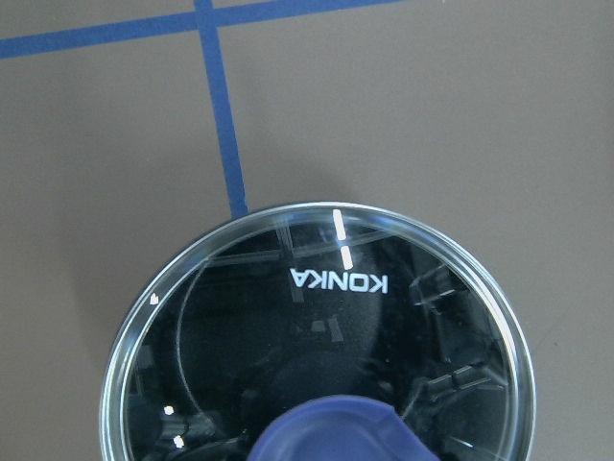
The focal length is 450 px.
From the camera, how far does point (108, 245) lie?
25.5 centimetres

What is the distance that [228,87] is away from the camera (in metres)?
0.251

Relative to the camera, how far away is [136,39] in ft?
0.804

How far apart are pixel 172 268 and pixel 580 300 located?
9.72 inches

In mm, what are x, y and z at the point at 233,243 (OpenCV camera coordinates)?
(-36, 5, 217)

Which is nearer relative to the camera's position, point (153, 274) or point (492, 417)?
point (492, 417)

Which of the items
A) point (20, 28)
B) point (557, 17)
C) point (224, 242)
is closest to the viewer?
point (224, 242)

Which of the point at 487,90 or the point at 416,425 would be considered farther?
the point at 487,90

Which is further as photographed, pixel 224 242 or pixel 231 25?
pixel 231 25

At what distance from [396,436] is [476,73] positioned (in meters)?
0.205

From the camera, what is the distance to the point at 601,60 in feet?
0.869

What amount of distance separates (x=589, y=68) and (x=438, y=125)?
3.85 inches

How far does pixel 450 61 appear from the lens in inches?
10.19

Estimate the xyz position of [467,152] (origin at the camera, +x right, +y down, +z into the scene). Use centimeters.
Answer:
(9.6, -4.8, 26.5)

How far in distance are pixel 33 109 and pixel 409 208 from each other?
22.0 cm

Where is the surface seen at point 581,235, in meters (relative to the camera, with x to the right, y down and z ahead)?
(0.170, 0.002, 0.275)

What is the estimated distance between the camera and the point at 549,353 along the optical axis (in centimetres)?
28.1

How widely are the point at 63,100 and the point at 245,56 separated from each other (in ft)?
0.338

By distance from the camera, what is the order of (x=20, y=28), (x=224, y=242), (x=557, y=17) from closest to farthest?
(x=224, y=242)
(x=20, y=28)
(x=557, y=17)

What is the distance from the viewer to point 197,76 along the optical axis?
249 millimetres

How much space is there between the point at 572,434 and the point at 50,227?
0.346 meters

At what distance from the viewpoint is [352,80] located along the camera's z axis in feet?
0.839

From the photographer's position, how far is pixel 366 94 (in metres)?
0.257
